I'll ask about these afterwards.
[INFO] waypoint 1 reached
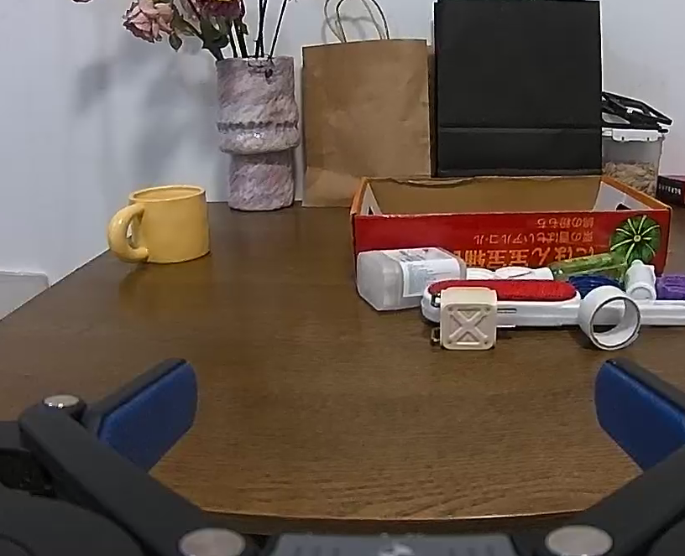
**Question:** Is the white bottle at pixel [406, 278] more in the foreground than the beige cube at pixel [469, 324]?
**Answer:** No.

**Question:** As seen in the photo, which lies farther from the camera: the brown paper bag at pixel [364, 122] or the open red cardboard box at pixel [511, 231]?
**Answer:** brown paper bag

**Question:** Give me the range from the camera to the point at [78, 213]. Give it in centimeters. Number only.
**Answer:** 115.0

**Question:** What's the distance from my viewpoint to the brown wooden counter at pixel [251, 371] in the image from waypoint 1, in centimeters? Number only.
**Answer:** 45.4

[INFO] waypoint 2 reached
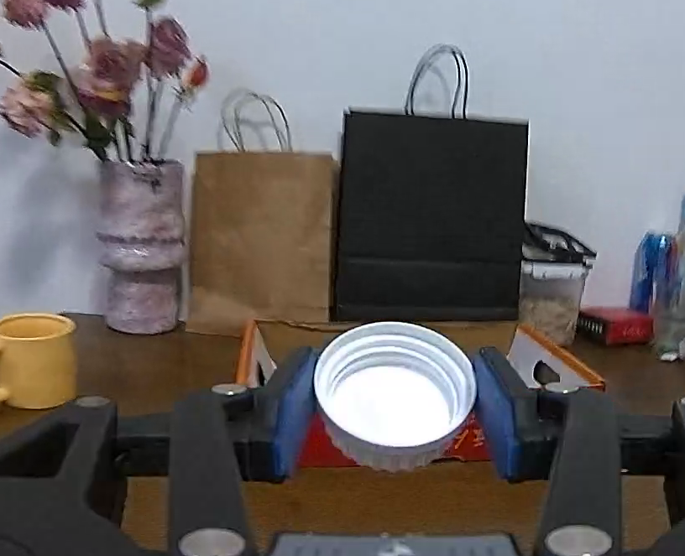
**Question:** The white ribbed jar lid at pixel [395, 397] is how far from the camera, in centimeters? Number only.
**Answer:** 14.6

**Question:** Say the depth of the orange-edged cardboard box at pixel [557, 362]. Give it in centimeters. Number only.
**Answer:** 63.3

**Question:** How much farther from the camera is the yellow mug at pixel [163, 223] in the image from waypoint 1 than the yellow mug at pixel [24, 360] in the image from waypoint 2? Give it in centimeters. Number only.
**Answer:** 13.6

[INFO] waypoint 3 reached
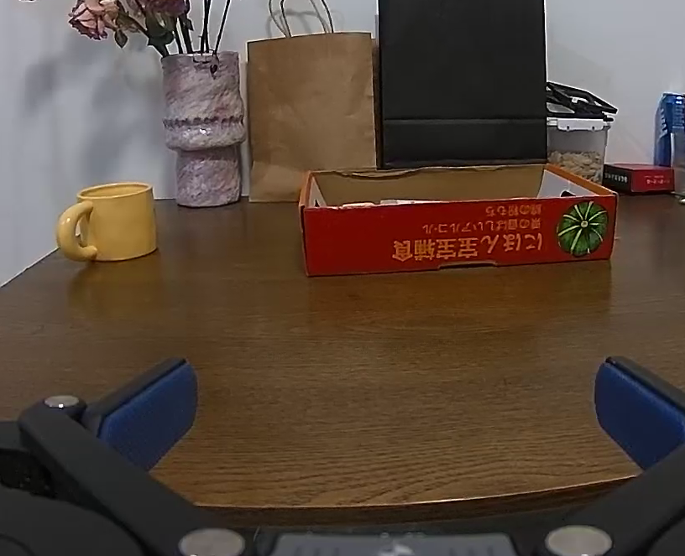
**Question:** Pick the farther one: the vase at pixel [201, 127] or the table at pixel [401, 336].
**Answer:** vase

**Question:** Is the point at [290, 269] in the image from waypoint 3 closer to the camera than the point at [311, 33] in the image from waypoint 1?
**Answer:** Yes.

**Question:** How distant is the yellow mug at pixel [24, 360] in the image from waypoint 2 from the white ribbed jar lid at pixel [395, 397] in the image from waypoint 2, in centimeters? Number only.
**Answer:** 53.6

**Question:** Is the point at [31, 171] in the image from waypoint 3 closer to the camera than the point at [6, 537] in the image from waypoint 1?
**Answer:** No.

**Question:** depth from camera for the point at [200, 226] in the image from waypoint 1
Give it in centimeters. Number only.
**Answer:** 73.3

